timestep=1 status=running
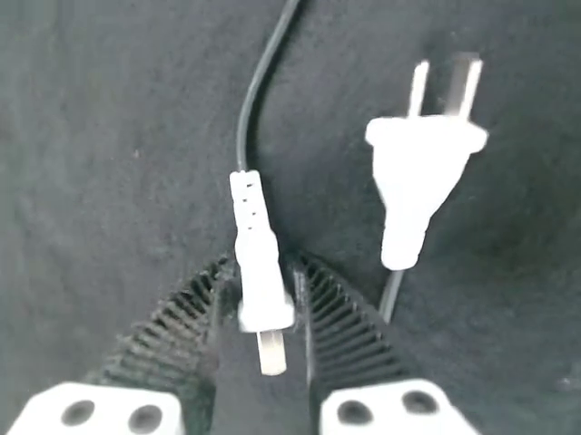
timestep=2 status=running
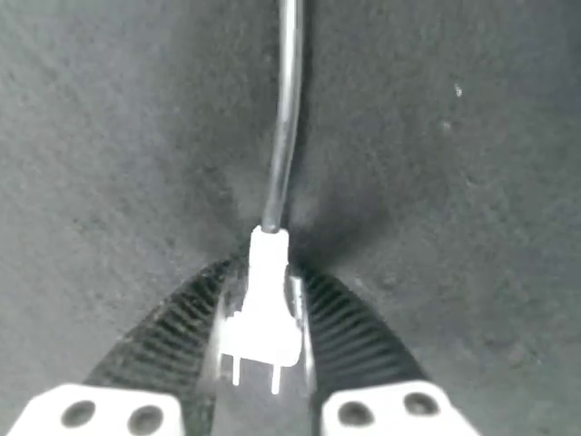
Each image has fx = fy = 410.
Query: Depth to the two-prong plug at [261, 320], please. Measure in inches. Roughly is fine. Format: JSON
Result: {"estimate_in": 5}
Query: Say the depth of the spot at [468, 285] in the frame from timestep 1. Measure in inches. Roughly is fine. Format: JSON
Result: {"estimate_in": 5}
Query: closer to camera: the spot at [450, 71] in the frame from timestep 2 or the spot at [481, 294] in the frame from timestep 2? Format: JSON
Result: {"estimate": "spot at [450, 71] in the frame from timestep 2"}
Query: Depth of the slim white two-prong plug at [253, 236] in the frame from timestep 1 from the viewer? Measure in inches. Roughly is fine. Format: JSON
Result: {"estimate_in": 4}
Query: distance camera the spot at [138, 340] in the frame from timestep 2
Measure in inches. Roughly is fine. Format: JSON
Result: {"estimate_in": 4}
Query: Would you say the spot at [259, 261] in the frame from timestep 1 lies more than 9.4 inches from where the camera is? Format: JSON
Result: {"estimate": false}
